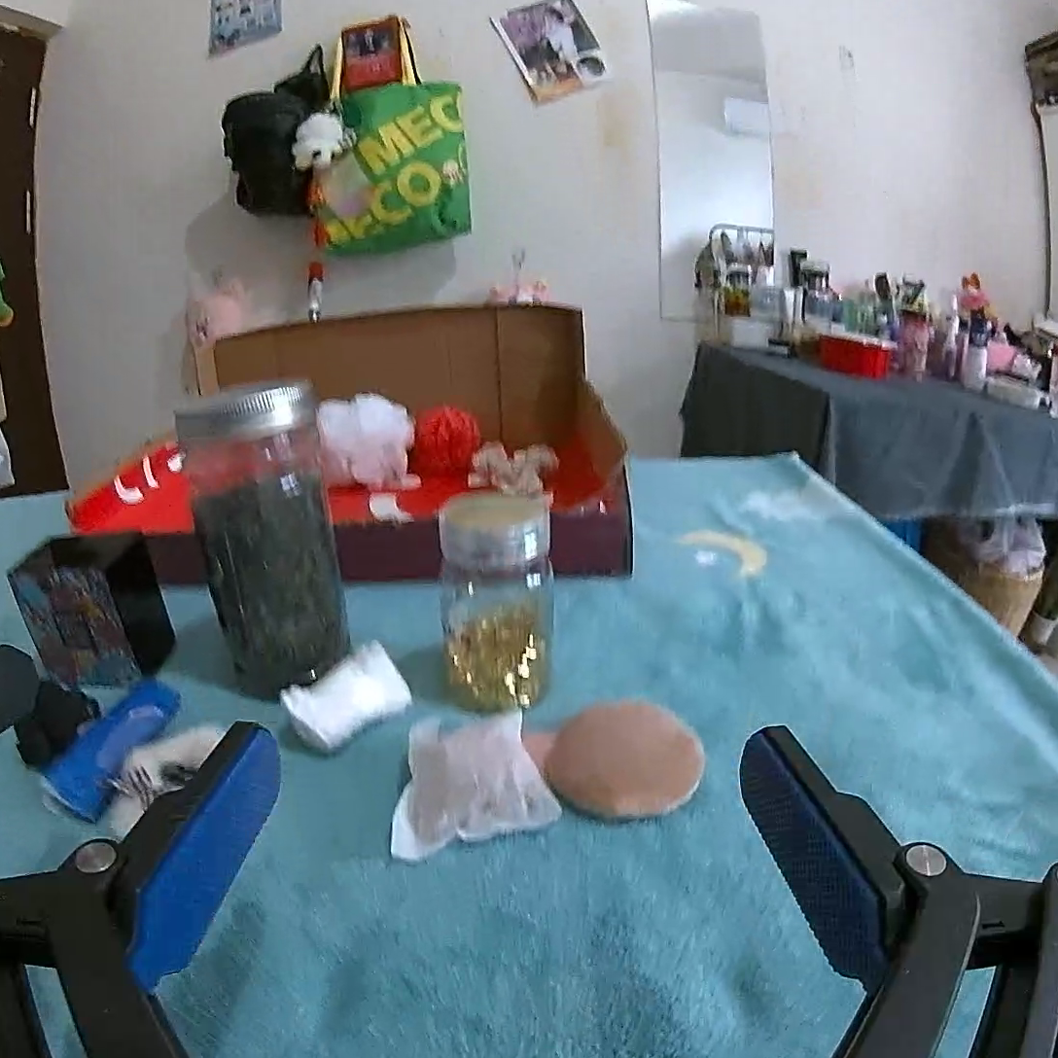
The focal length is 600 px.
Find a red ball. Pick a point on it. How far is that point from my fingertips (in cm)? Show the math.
Where the fingertips would meet: pixel (511, 729), depth ≈ 12.9 cm
Red ball: pixel (449, 441), depth ≈ 48.8 cm
Forward = object depth - fingertip depth = 48.8 - 12.9 = 35.9 cm
Right of the fingertips ≈ -4.8 cm
Down from the fingertips ≈ -13.7 cm
Straight-line distance = √(forward² + right² + down²) = √(35.9² + (-4.8)² + (-13.7)²) = 38.7 cm
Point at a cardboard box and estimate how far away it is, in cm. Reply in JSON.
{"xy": [513, 367], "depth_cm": 53.0}
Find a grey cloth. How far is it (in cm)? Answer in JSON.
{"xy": [913, 450], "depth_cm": 75.5}
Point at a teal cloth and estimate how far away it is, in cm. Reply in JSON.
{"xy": [573, 1012], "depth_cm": 11.9}
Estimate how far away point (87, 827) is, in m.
0.167
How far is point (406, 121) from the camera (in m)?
0.975
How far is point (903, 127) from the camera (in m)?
1.023
